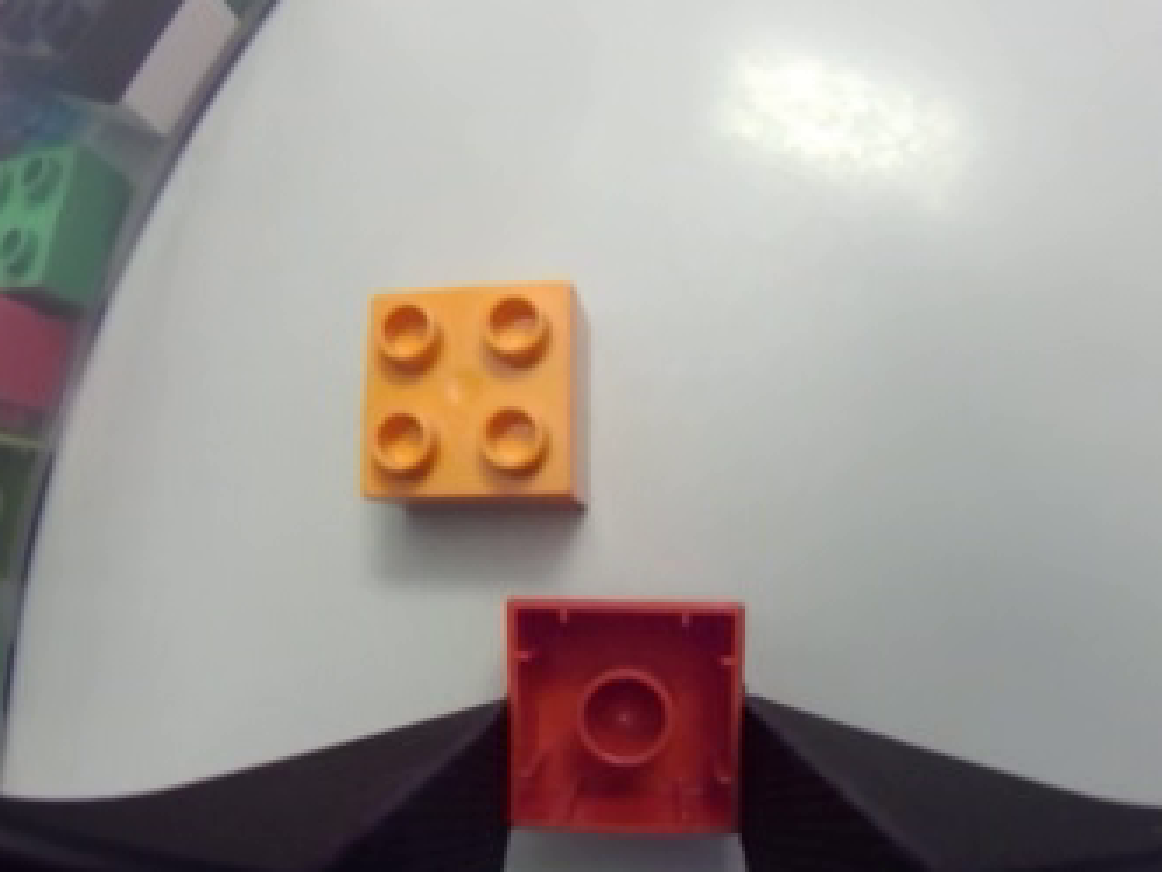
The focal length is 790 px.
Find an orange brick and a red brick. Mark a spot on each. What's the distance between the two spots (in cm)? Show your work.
Orange brick: pixel (477, 393), depth ≈ 11.1 cm
Red brick: pixel (624, 716), depth ≈ 10.6 cm
Gap across the image ≈ 4.9 cm
Depth gap = 11.1 - 10.6 = 0.5 cm
Total distance = √(gap across the image² + depth gap²) = √(4.9² + 0.5²) = 4.9 cm
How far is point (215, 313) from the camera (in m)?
0.137
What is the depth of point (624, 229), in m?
0.131
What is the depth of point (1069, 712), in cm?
11.8
